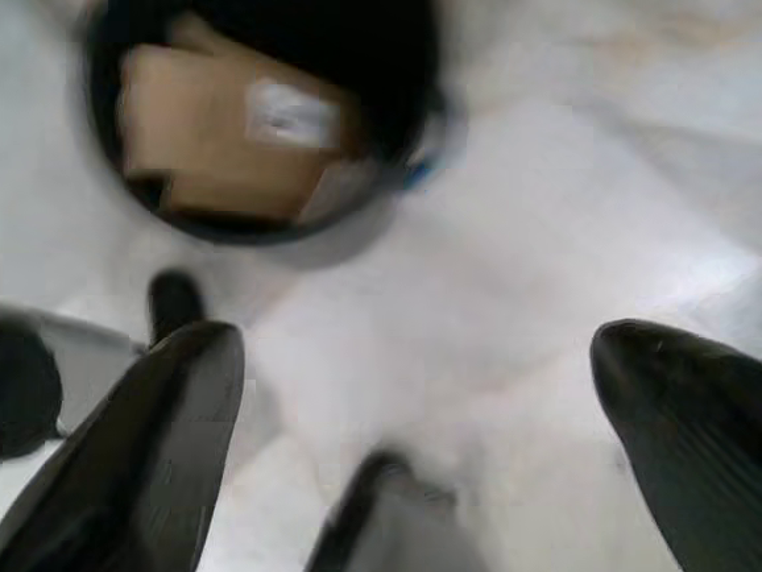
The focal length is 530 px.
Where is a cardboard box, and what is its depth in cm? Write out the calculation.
Pixel: (244, 131)
Edge pixels: (232, 213), (245, 47)
Span in pixels = √((245 − 232)² + (213 − 47)²) = 167 px
Actual span ≈ 16.2 cm
Distance from the camera = focal length × actual span / span in pixels = 530 × 16.2 / 167 = 51.4 cm
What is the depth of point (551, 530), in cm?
63.5
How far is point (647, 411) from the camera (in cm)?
8.1
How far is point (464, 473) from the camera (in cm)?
64.7
